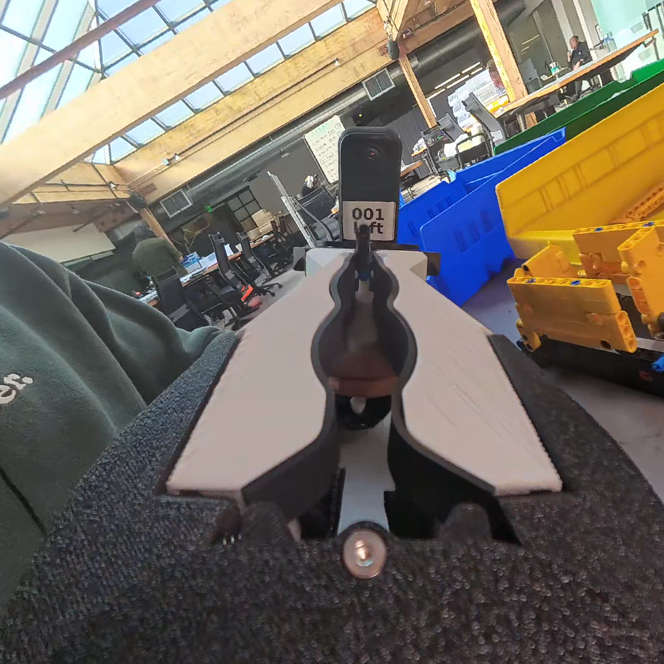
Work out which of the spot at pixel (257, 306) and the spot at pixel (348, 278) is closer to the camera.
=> the spot at pixel (348, 278)
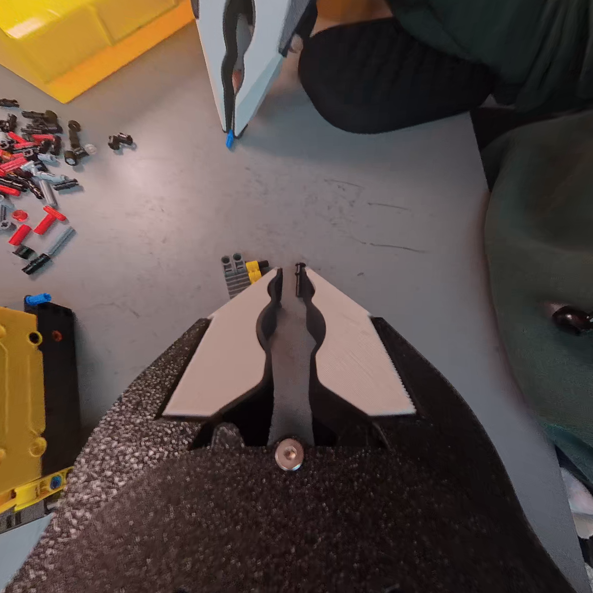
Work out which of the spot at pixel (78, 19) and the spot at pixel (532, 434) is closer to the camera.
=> the spot at pixel (532, 434)
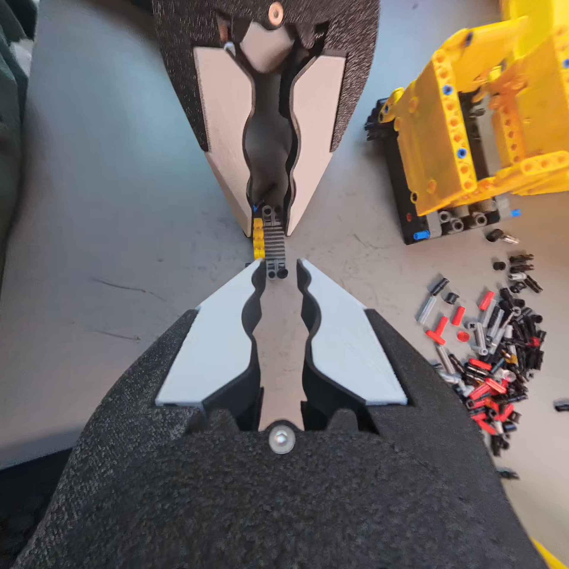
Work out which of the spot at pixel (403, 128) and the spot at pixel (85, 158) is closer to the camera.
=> the spot at pixel (403, 128)
